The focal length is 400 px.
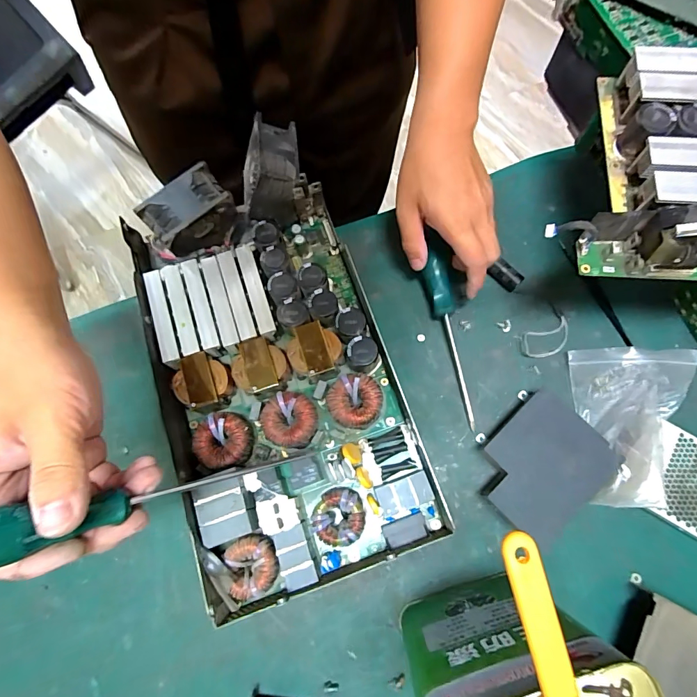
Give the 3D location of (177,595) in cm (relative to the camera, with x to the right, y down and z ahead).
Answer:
(-15.2, 22.1, 36.6)

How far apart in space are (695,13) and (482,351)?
35.9cm

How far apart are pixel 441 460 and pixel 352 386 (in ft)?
0.37

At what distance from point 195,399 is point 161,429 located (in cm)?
6.2

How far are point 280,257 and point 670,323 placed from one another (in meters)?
0.42

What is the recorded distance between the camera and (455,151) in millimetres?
348

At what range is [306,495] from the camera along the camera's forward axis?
375 millimetres

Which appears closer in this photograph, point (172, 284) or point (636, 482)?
point (636, 482)

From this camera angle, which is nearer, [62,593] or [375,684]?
[375,684]

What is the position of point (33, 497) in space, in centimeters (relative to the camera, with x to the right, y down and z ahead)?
(-15.0, 7.2, 20.2)

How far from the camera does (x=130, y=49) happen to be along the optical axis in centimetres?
44.5

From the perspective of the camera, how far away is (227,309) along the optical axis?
400 mm

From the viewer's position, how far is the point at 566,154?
1.549 ft

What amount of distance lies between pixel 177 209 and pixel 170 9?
0.659ft

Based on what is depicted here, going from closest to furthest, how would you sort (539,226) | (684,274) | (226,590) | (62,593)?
(684,274) < (226,590) < (62,593) < (539,226)

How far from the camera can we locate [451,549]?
362mm

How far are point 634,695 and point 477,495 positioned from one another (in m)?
0.19

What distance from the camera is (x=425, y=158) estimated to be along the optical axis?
35.3 centimetres

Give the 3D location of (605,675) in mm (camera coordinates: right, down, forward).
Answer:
(124, 158, 184)

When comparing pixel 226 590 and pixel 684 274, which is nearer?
pixel 684 274

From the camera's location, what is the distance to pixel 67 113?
1.43 meters

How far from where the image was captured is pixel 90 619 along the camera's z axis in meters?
0.36

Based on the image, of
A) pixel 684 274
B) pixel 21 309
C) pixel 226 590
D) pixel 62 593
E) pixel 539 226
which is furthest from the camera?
pixel 539 226
